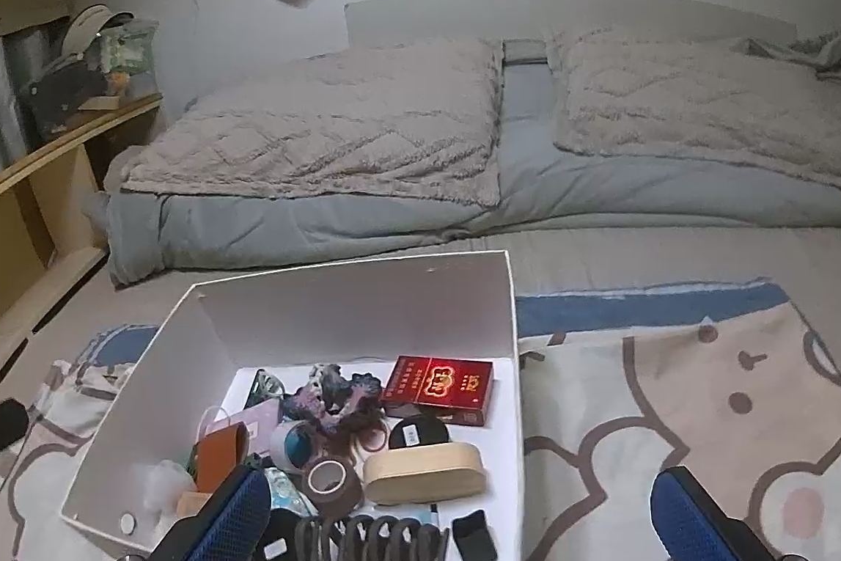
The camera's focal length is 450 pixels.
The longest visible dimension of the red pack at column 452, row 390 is 0.090 m.
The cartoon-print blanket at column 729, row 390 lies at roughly 0.366 m from the camera.
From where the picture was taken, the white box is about 0.403 m away.
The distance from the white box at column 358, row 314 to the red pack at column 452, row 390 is 0.111 m.
